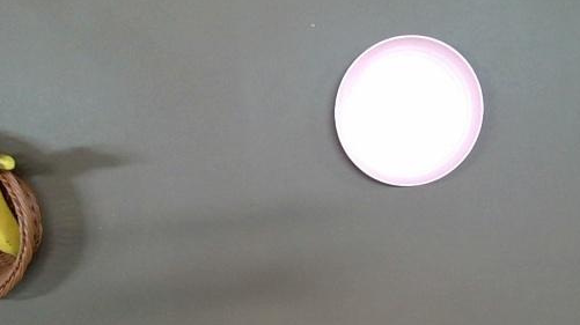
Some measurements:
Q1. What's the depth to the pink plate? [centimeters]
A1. 60.3

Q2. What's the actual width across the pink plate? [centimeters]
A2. 19.5

